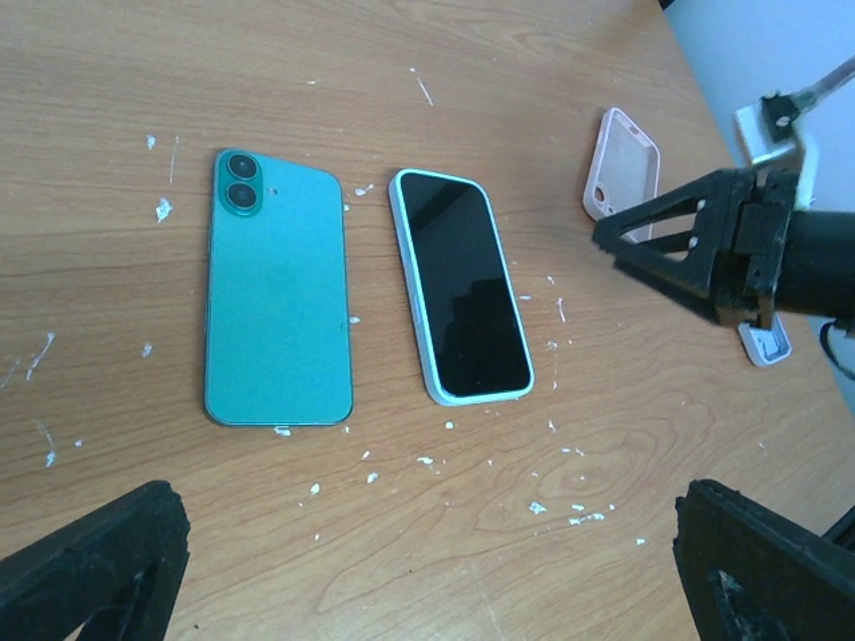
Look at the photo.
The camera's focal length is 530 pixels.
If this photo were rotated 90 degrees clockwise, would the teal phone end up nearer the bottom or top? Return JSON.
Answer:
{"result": "top"}
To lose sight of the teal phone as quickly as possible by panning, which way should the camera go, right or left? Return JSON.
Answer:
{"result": "right"}
